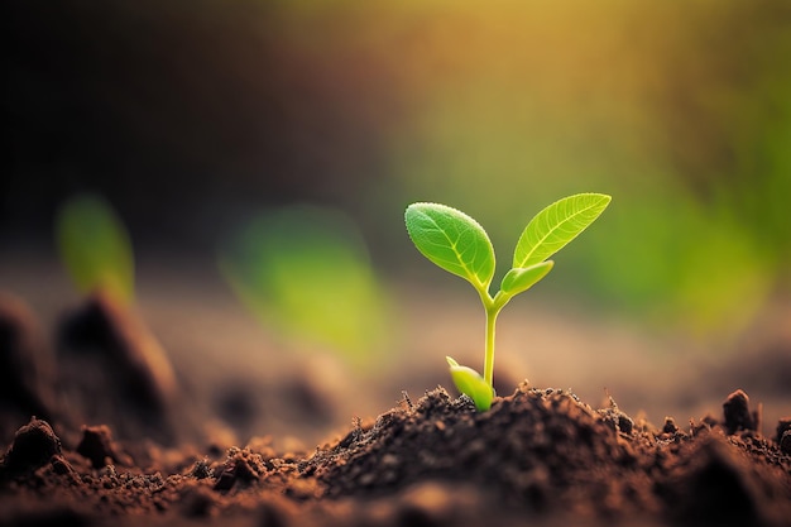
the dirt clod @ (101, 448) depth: 29 cm.
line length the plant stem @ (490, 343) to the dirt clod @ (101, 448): 11 cm.
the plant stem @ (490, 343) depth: 25 cm.
